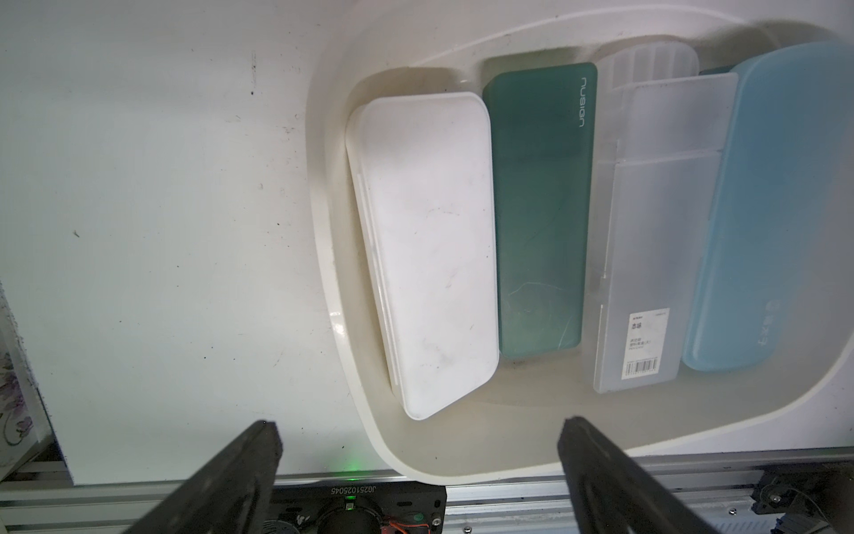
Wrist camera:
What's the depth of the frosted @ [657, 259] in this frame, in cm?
I'd estimate 21.5cm.
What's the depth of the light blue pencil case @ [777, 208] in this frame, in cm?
I'd estimate 20.9cm.
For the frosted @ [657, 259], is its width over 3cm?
yep
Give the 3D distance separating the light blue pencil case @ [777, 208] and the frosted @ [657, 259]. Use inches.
Best guess: 3.4in.
